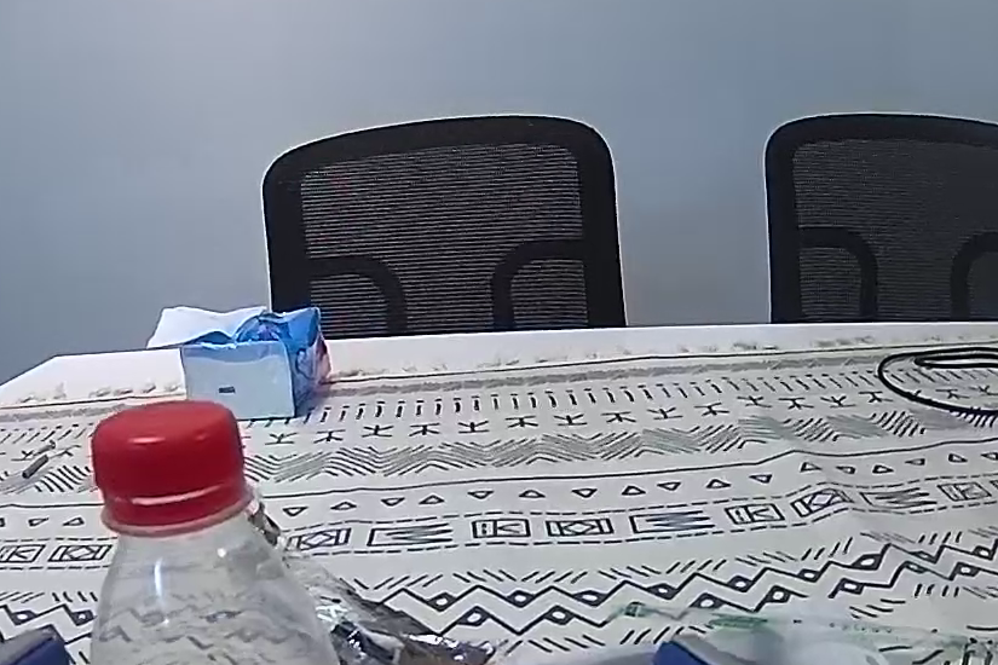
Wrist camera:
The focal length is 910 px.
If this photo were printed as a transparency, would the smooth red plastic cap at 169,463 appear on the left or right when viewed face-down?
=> Right
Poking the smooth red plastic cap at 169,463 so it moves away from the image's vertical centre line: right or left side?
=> Right
